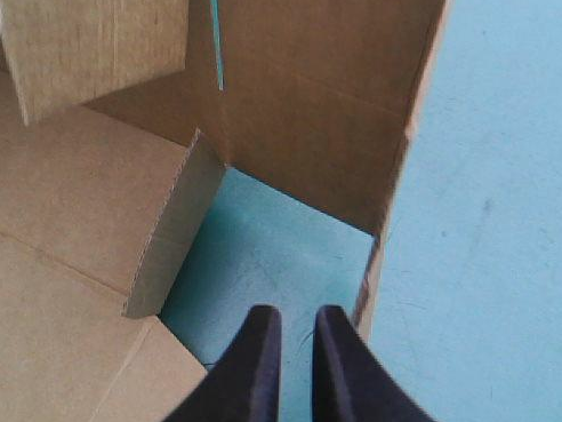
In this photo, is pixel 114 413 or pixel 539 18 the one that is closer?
pixel 114 413

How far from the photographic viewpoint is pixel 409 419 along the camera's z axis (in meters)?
0.078

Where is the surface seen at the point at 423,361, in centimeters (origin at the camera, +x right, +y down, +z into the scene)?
(8.8, 9.4, 35.3)

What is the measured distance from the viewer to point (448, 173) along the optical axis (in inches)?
15.62

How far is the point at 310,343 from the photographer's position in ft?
1.175

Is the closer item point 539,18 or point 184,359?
point 184,359

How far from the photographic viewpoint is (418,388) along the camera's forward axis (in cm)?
34.8

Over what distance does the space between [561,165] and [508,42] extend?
0.105 meters

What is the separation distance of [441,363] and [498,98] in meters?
0.198

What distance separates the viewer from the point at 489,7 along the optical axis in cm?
44.3

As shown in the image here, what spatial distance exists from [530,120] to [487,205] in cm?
7.7

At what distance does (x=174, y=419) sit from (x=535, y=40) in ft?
1.450

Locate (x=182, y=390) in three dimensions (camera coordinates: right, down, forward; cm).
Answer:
(-5.8, 10.6, 33.9)

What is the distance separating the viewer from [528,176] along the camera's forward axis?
0.395 m

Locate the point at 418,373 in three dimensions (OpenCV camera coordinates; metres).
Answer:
(0.085, 0.100, 0.351)

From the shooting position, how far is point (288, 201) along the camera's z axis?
1.284 feet

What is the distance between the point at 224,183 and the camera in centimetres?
39.8

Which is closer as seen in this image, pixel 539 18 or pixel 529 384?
pixel 529 384

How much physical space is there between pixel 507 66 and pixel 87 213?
1.050 ft

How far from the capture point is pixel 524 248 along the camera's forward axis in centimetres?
37.7

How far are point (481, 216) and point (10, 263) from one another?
306 millimetres
